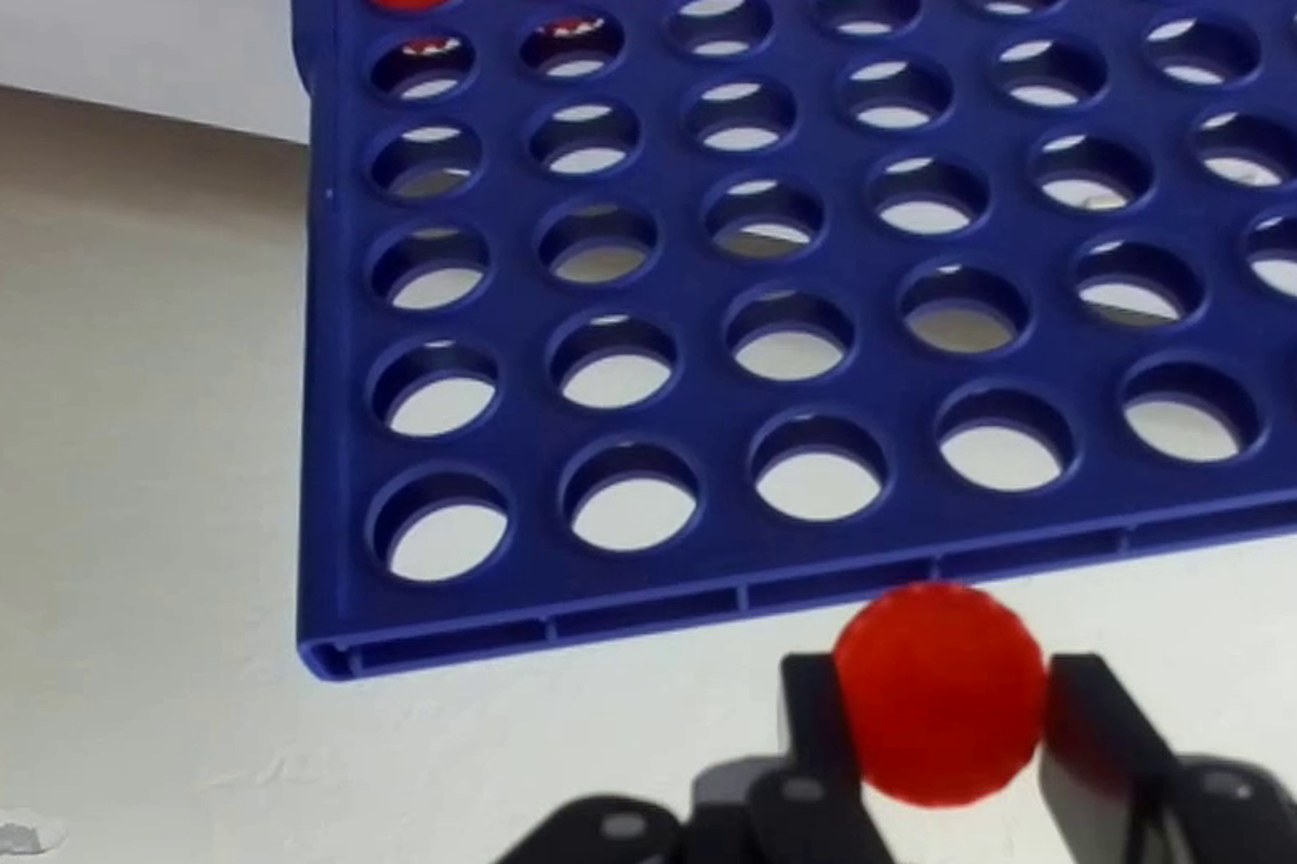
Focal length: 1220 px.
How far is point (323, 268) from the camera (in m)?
0.24
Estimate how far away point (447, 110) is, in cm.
26.3
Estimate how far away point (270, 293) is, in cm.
42.4
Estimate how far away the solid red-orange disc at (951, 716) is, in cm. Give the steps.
Real size ≈ 2.9 cm
Edges: (921, 582), (971, 802)
Size in the image = √((971 - 921)² + (802 - 582)²) = 226 px
Depth = focal length · real size / size in the image = 1220 · 2.9 / 226 = 15.7 cm
